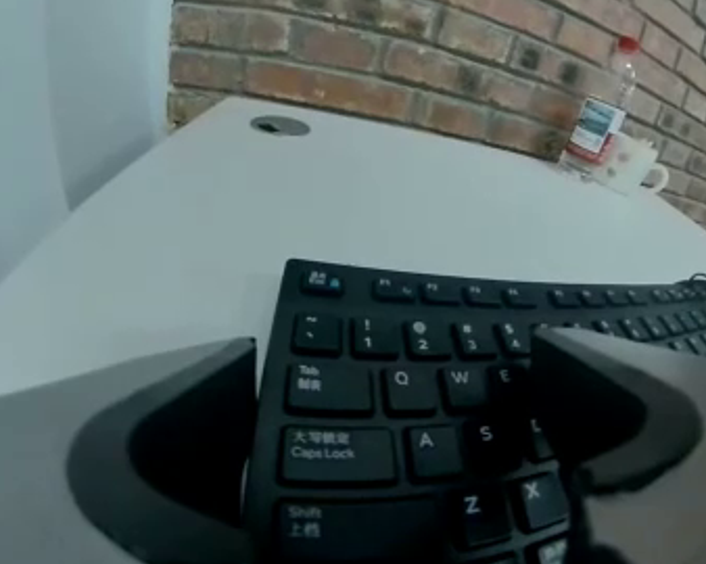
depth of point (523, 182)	33.0 cm
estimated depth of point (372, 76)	35.0 cm
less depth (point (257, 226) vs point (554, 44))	point (257, 226)
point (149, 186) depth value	19.0 cm
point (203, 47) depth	31.7 cm
